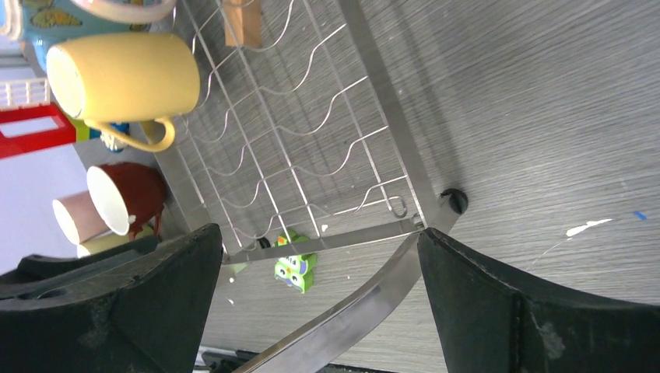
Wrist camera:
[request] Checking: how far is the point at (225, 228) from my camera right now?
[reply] Depth: 493 mm.
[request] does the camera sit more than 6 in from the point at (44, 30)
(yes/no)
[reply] yes
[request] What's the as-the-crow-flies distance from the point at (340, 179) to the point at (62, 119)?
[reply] It's about 466 mm.
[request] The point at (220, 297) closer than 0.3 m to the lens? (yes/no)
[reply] no
